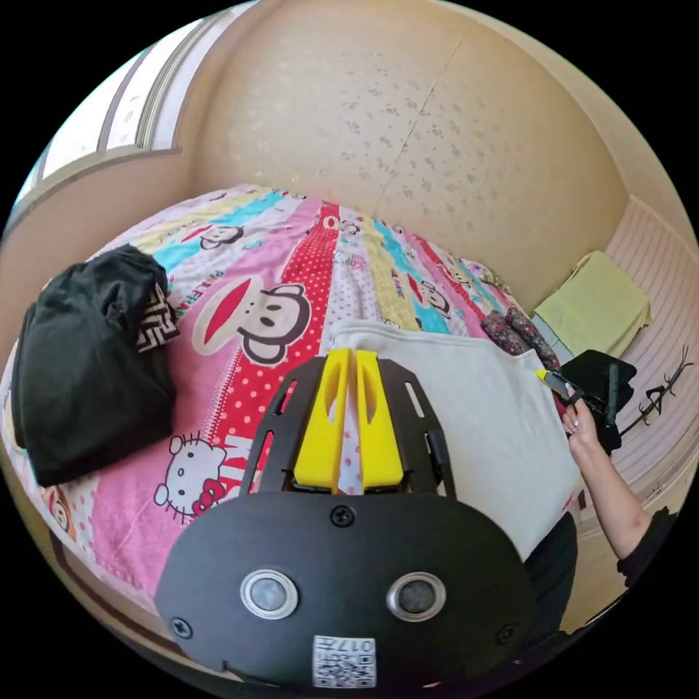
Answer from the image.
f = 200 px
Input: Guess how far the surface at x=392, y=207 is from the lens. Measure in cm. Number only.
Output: 114.1
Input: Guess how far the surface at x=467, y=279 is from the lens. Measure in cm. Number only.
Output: 106.2
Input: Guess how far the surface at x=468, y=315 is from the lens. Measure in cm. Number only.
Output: 66.5
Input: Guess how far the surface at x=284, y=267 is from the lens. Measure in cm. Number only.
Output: 43.3
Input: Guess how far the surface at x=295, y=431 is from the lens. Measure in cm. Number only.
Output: 7.5
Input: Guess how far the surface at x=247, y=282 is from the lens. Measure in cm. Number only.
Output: 36.0
